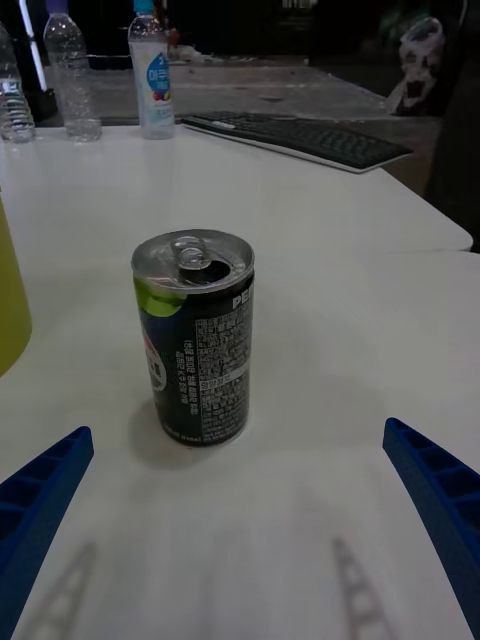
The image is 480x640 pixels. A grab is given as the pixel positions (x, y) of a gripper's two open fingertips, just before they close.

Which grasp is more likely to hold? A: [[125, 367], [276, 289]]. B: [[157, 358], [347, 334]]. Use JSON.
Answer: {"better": "A", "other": "slips"}

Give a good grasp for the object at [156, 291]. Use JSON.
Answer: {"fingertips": [[116, 317], [274, 307]]}

